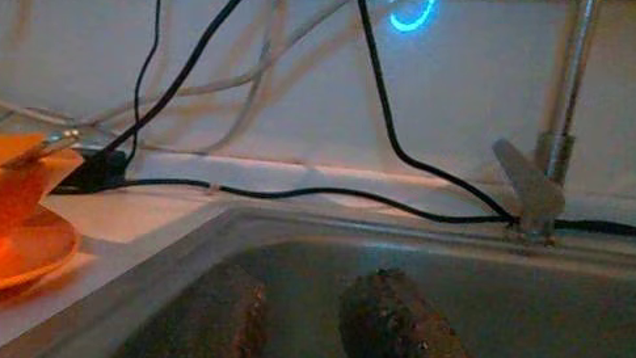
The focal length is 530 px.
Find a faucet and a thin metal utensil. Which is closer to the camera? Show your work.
Faucet: pixel (538, 181), depth ≈ 39.3 cm
Thin metal utensil: pixel (63, 139), depth ≈ 26.3 cm
Depths: 26.3 < 39.3
Answer: thin metal utensil
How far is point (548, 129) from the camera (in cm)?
42.1
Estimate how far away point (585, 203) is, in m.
0.471
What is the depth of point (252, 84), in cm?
49.7
